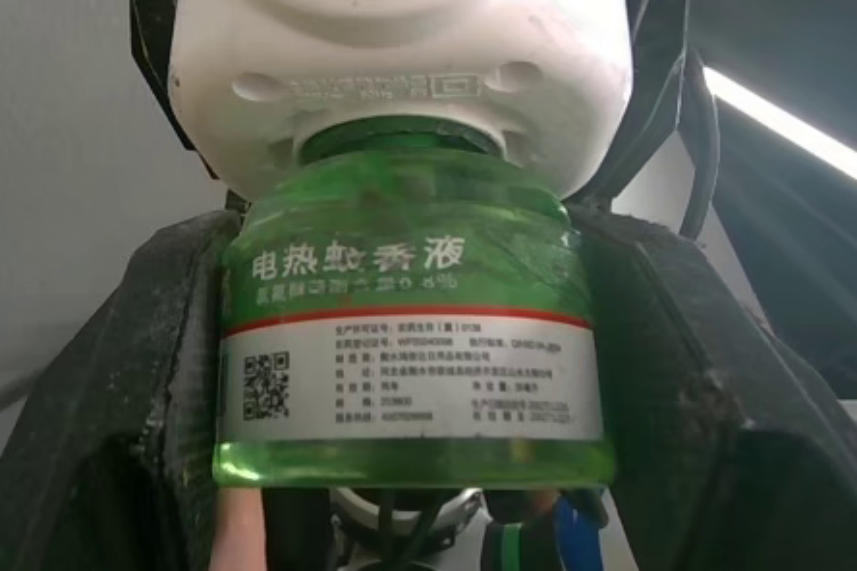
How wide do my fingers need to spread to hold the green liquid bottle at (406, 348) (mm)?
roughly 37 mm

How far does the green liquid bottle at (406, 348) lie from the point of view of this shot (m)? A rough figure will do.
roughly 0.07 m

